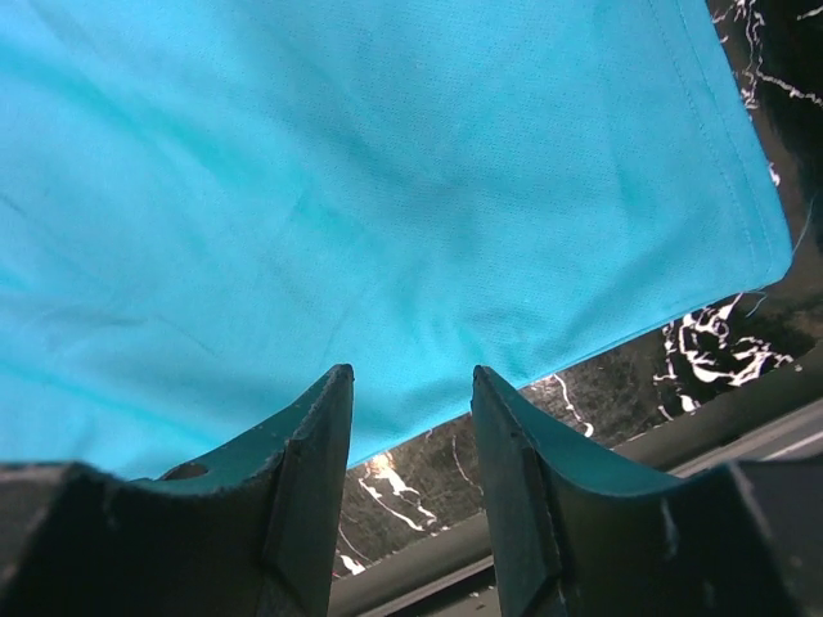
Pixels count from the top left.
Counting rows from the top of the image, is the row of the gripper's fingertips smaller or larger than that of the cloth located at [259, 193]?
larger
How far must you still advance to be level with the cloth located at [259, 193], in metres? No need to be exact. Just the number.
0.09
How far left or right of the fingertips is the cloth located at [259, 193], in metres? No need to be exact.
0.06 to the left
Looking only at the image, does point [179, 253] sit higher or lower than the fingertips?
higher
